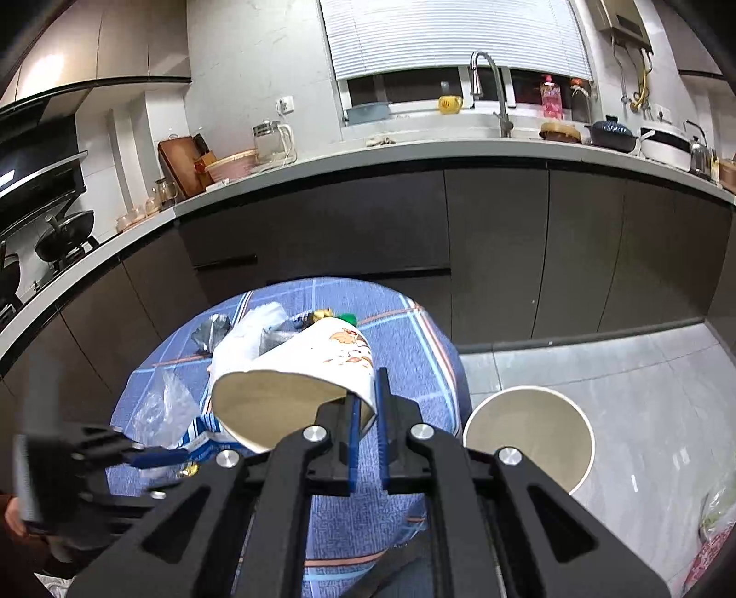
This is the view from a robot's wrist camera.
Q1. Who's closer to the camera, the point at column 387, row 478 or the point at column 209, row 194?
A1. the point at column 387, row 478

Q2. Pick the farther one: the point at column 236, row 239 or the point at column 534, row 415.
A2. the point at column 236, row 239

Q3. the depth at the point at column 417, row 274? Say it as you would aloud.
A3. thirty-six inches

Q4. Of the point at column 327, row 446 and the point at column 512, row 342, which sits deeper in the scene?
A4. the point at column 512, row 342

Q5. how far is it the point at column 209, row 194 to the point at column 236, row 239
Say it as you would aloud.
A5. eight inches

